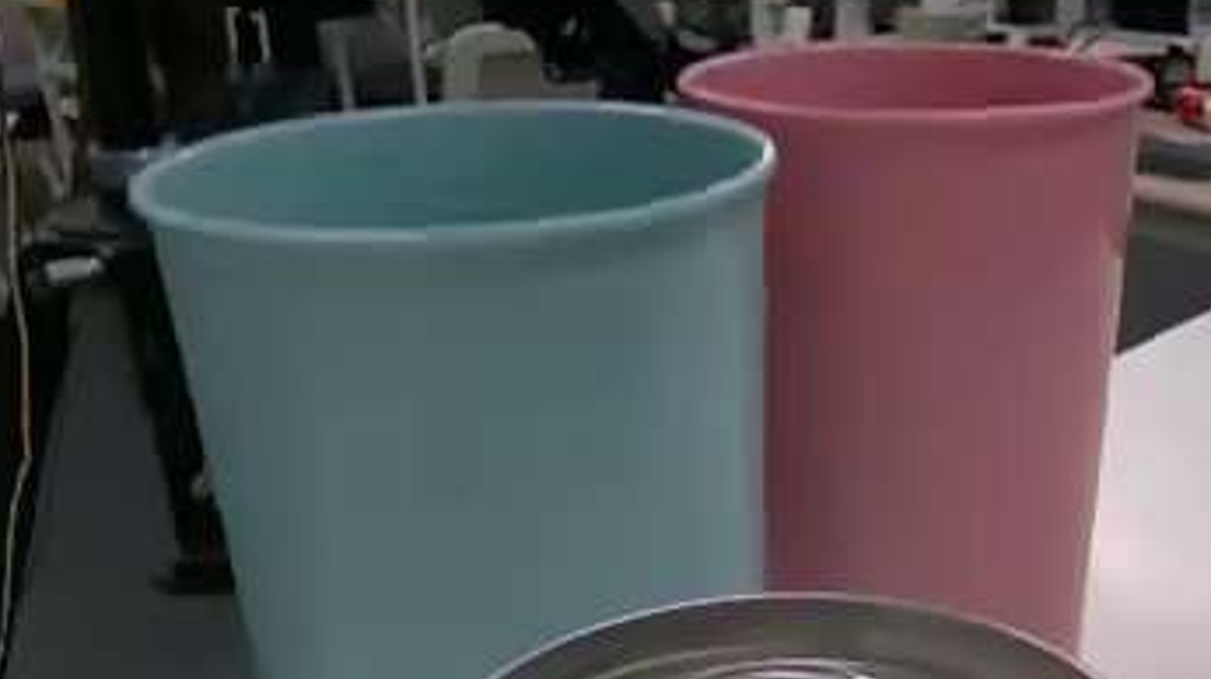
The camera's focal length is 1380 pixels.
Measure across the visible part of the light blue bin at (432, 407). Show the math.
Real size ~ 14.0 cm
Edges: (238, 569), (759, 433)
Size in pixels = sqrt((759 - 238)**2 + (569 - 433)**2) = 538 px
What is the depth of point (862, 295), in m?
0.44
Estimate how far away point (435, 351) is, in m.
0.30
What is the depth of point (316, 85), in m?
5.80
